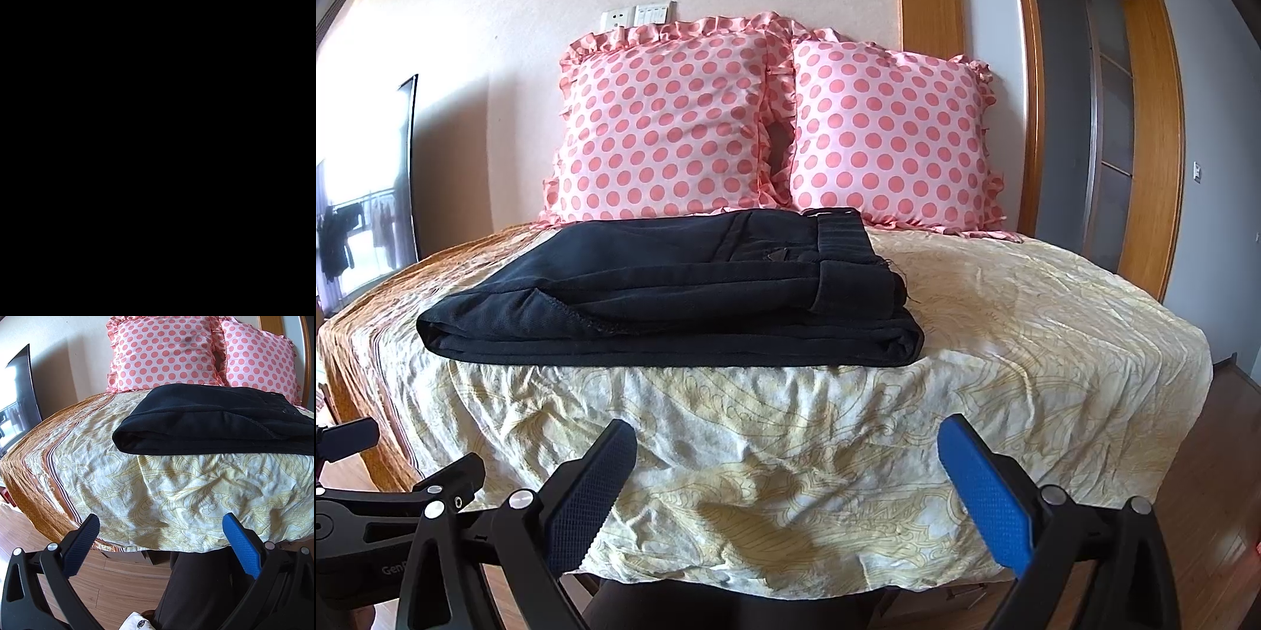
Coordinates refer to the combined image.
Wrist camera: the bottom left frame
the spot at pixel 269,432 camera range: 0.11 meters
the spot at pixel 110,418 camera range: 0.27 meters
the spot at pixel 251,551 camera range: 0.06 meters
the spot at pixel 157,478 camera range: 0.17 meters
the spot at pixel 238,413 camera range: 0.13 meters
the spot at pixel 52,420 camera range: 0.38 meters
